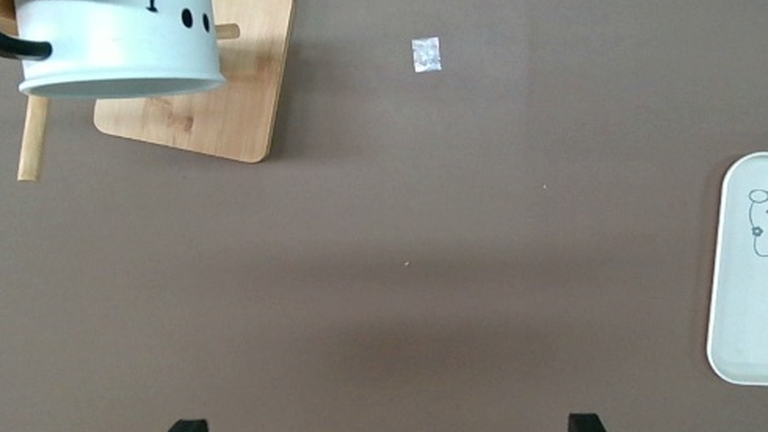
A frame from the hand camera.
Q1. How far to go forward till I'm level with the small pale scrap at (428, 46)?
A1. Estimated 40.5 cm.

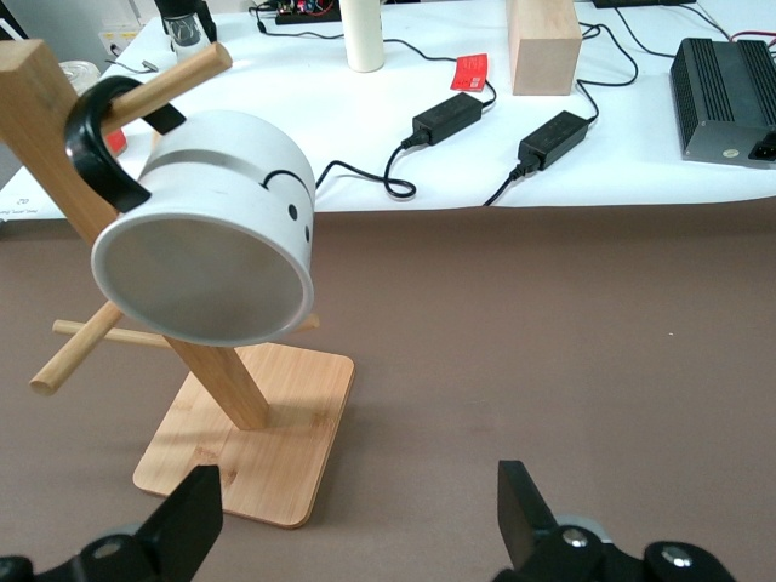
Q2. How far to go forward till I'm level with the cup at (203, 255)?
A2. Estimated 5.8 cm.

